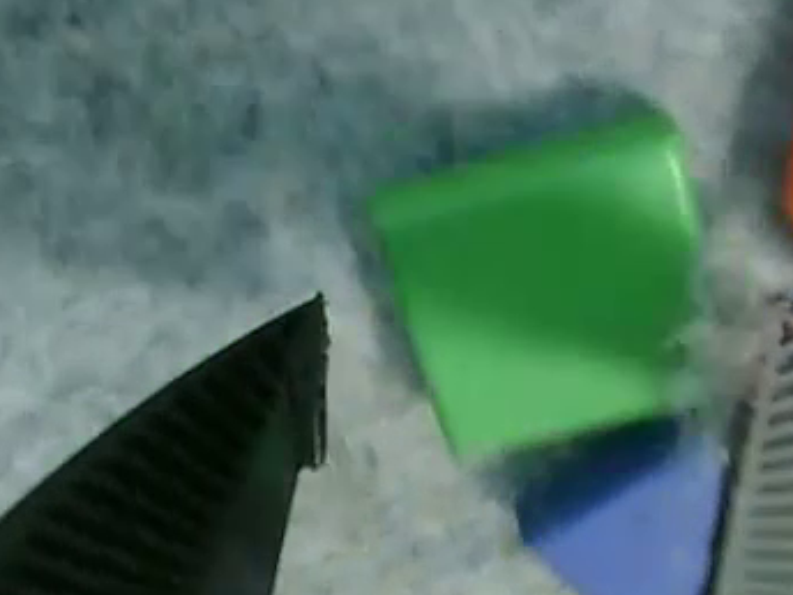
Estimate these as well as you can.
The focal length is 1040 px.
[request] Suppose the green square gets nudged to the right in the picture; would it end up more centred?
[reply] No
[request] Which side edge of the image is the green square close to, left or right?
[reply] Right
